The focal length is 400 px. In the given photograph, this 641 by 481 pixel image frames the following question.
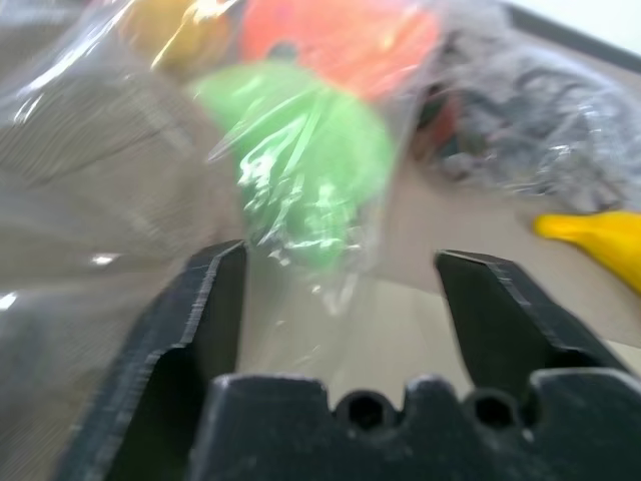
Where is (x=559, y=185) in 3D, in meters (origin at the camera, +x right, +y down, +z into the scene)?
(0.140, -0.030, 0.228)

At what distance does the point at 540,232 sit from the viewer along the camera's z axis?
22.4cm

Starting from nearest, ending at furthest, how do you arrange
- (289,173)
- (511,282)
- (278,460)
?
(278,460), (511,282), (289,173)

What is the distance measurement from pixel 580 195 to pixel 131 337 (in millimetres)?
251

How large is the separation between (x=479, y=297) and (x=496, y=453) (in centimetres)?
4.0

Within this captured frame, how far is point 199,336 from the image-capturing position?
2.54 inches

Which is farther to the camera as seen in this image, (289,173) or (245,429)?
(289,173)

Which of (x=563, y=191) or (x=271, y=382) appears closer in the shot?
(x=271, y=382)

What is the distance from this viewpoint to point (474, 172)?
0.21 meters

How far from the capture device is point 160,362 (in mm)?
61

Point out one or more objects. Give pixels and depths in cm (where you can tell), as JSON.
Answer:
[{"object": "banana", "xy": [591, 235], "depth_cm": 21.6}, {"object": "orange toy", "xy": [342, 39]}]

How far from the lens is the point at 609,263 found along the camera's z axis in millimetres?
220

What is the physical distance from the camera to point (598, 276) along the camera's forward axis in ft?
0.73

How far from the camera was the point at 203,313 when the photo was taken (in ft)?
0.22

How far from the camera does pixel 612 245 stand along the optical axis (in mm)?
213

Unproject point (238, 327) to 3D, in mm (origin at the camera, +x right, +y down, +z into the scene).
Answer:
(-17, 20, 87)

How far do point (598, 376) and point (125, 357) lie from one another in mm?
73

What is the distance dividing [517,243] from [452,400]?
0.18m
